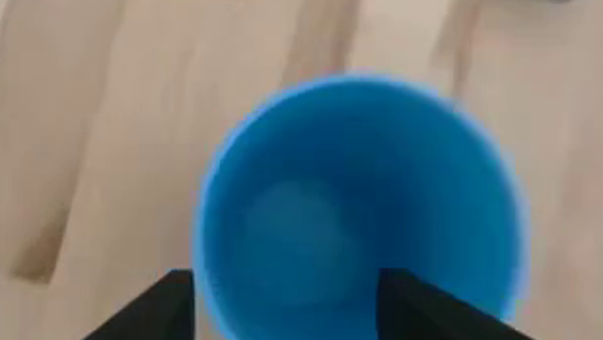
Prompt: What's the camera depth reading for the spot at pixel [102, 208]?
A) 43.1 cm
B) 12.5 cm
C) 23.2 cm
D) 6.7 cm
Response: C

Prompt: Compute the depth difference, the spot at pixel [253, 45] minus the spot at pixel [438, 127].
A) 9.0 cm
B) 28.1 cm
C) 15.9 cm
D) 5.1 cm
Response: A

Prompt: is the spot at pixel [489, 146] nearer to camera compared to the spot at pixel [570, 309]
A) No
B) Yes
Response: B

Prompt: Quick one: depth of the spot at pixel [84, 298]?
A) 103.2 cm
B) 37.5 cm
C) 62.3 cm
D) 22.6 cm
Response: D

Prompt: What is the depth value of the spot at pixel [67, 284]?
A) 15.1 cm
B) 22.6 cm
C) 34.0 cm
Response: B

